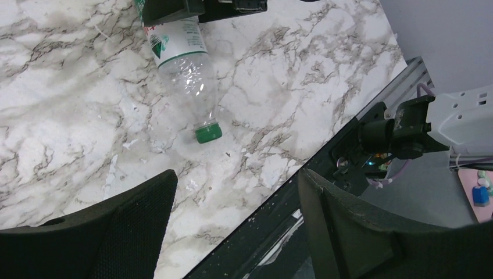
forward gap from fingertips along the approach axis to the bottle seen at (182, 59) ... 0.171 m
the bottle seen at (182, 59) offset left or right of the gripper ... left by 0.066 m
